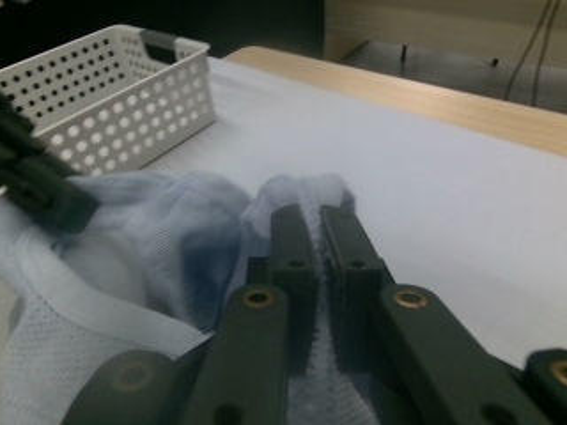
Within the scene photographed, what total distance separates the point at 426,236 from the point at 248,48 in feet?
1.60

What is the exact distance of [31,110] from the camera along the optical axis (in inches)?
18.30

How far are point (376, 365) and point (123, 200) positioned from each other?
15.5 centimetres

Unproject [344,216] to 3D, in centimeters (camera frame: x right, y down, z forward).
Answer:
(1.7, 0.1, 10.7)

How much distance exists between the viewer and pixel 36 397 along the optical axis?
0.11 metres

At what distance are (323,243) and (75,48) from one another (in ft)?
1.68

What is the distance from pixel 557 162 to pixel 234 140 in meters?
0.29

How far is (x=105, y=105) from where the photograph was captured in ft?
1.10

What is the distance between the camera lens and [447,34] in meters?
1.37

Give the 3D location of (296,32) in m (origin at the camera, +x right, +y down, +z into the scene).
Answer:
(0.042, -0.582, 1.242)

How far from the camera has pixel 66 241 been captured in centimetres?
18.3

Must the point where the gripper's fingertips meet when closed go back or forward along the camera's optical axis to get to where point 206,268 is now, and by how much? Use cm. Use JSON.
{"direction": "forward", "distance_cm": 6.3}

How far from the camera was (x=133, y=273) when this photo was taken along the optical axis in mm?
178

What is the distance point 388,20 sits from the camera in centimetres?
147.2

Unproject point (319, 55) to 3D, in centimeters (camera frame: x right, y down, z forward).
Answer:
(12.9, -55.9, 137.3)

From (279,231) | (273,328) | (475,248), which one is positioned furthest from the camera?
(475,248)

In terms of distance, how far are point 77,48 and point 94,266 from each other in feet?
1.36

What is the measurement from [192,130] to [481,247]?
30.5cm

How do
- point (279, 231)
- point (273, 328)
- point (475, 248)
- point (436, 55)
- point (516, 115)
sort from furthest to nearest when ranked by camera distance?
point (436, 55), point (516, 115), point (475, 248), point (279, 231), point (273, 328)

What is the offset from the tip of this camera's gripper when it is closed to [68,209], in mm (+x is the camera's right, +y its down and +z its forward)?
(-109, -8, 68)

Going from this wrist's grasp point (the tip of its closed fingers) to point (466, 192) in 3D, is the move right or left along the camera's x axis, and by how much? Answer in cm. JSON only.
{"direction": "right", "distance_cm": 14.0}

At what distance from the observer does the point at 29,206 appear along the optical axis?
0.18m

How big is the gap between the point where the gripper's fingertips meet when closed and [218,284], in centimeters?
7.9

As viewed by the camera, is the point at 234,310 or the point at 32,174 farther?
the point at 32,174

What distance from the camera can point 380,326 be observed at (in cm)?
7.0

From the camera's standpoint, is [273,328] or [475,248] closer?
[273,328]

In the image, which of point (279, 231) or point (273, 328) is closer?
point (273, 328)
